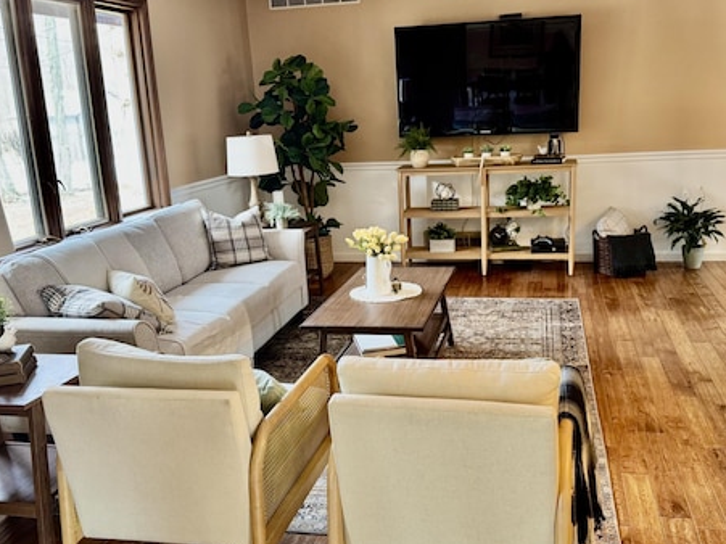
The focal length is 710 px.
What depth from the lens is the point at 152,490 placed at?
2037 millimetres

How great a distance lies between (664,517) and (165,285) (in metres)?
2.85

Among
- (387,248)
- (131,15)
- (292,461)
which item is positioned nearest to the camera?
(292,461)

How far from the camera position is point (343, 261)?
21.7ft

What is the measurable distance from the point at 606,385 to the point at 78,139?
3.37 m

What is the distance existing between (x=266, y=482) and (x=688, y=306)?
362 cm

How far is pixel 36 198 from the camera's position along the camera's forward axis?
13.1 ft

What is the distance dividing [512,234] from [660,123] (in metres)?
1.49

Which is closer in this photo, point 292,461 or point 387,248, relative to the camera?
point 292,461

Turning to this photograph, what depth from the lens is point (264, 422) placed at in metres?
1.98

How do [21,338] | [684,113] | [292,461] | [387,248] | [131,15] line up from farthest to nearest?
1. [684,113]
2. [131,15]
3. [387,248]
4. [21,338]
5. [292,461]

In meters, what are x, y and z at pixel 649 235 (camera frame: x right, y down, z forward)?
(2.27, -0.29, 5.52)

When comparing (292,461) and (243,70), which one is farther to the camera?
(243,70)

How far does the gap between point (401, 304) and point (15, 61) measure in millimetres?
2439

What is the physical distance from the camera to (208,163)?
569cm

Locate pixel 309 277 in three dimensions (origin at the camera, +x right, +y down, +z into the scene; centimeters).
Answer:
(-44, 5, 589)

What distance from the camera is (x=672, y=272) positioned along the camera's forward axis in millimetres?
5524

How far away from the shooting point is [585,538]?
2.18 meters

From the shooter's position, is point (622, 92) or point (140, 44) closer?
point (140, 44)

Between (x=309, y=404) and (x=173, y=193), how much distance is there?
3.21 meters

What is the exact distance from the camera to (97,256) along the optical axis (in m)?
3.66

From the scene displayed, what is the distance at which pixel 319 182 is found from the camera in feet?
19.9

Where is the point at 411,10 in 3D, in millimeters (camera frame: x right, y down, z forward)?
(408, -2201, 5897)
